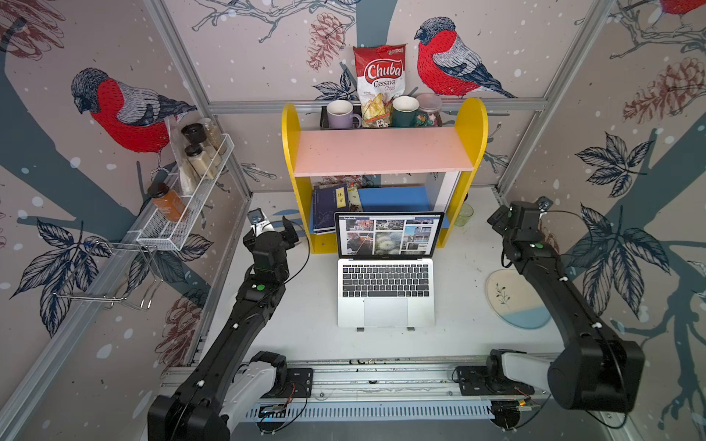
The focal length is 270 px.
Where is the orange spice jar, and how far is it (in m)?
(166, 200), 0.663 m
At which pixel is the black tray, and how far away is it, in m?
(324, 120), 0.869 m
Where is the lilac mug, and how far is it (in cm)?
(340, 115), 82.4 cm
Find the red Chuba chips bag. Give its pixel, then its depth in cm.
(380, 69), 79.4 cm
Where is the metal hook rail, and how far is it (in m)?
(111, 273), 0.568 m
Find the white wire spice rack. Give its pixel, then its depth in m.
(199, 151), 0.765 m
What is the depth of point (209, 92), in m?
0.92
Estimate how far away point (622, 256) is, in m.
0.70
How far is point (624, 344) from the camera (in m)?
0.40
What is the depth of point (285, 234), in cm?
68.9
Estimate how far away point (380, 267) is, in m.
0.85
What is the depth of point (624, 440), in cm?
67.0
